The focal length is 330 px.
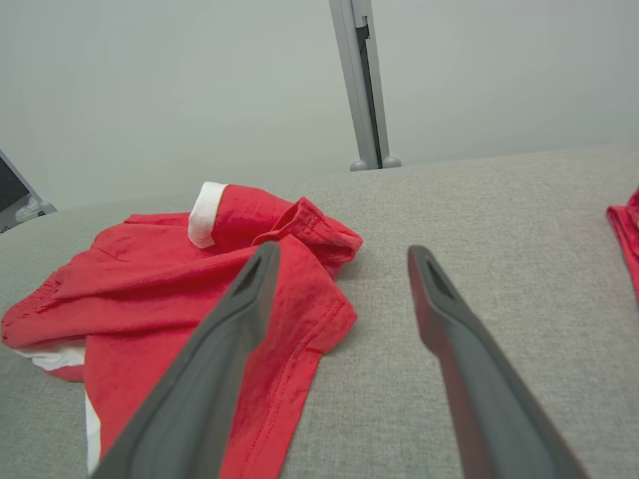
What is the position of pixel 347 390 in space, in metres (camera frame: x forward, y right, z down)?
(0.181, 0.015, 0.084)

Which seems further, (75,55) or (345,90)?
(75,55)

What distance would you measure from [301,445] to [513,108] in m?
0.63

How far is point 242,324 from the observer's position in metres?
0.08

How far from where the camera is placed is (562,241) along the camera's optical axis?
223mm

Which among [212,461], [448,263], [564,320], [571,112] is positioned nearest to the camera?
[212,461]

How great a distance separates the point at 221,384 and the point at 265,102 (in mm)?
675

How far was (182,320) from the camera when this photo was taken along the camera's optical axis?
8.93 inches

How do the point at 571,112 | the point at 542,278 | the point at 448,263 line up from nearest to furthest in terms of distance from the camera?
the point at 542,278 < the point at 448,263 < the point at 571,112

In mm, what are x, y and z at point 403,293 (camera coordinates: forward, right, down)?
(221, 58, 37)

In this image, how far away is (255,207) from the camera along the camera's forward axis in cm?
24.3

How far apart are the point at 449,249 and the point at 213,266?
0.17 metres

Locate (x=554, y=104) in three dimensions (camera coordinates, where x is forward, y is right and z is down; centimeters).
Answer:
(53.1, 41.4, -23.9)

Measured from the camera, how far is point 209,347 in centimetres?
7.1

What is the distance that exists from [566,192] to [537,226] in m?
0.06

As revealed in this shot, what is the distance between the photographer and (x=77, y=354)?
9.55 inches

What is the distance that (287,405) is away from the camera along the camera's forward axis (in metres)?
0.18

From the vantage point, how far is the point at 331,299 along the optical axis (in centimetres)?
19.1

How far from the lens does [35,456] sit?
0.20 m

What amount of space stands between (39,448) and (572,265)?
14.32 inches

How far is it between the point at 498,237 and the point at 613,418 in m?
0.14

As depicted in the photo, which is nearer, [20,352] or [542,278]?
[542,278]

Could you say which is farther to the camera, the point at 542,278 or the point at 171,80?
the point at 171,80
